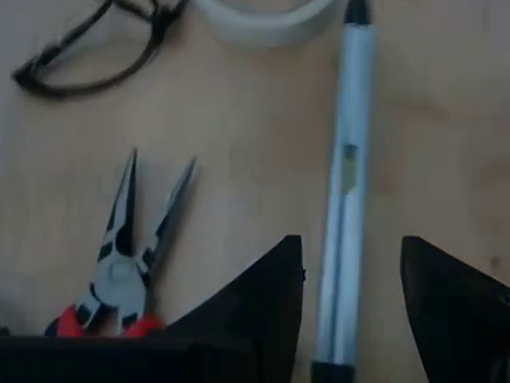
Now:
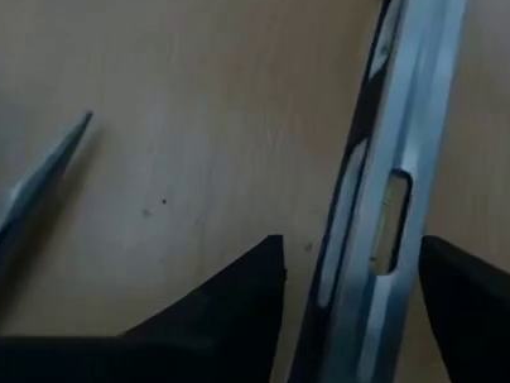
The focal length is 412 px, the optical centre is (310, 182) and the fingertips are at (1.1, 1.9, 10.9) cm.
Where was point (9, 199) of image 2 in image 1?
[165, 200]
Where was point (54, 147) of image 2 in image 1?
[181, 173]
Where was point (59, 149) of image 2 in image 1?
[184, 174]
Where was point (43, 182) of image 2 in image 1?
[179, 190]
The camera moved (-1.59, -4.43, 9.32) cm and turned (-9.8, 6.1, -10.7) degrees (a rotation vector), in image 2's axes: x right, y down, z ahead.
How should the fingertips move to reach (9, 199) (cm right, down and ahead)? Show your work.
Same point in image 1: (165, 200)
Lens distortion: small
With the camera's turn undone = (165, 200) rotated by (9.8, -6.1, 10.7) degrees = (117, 96)
Shift in x = 117 − 9 = 108 px
Pixels from centre = 117 − 310 = -193 px
Depth = (focal length × move right − pixels from centre × move ahead) ÷ shift = (412 × (-1.59) − (-193) × 9.32) ÷ 108 = (-655.08 − (-1798.76)) ÷ 108 = 1143.68 ÷ 108 = 10.6 cm
Right of the camera ≈ -7.9 cm
Down from the camera ≈ 0.4 cm
From the fingertips = (right, down, depth) − fingertips = (-7.9, 0.4, 10.6) − (1.1, 1.9, 10.9) = (-9.0, -1.5, -0.3) cm
Is that point where the fingertips would close? no
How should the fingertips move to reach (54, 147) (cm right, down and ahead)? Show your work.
Same point in image 1: (181, 173)
Lens distortion: small
With the camera's turn undone = (181, 173) rotated by (9.8, -6.1, 10.7) degrees = (138, 70)
Shift in x = 138 − 54 = 84 px
Pixels from centre = 138 − 310 = -172 px
Depth = (focal length × move right − pixels from centre × move ahead) ÷ shift = (412 × (-1.59) − (-172) × 9.32) ÷ 84 = (-655.08 − (-1603.04)) ÷ 84 = 947.96 ÷ 84 = 11.3 cm
Right of the camera = (x − centre x) × depth ÷ focal length = (54 − 310) × 11.3 ÷ 412 = -7.0 cm
Down from the camera = (y − centre y) × depth ÷ focal length = (147 − 182) × 11.3 ÷ 412 = -1.0 cm
From the fingertips = (right, down, depth) − fingertips = (-7.0, -1.0, 11.3) − (1.1, 1.9, 10.9) = (-8.1, -2.9, 0.4) cm
Is that point where the fingertips would close? no
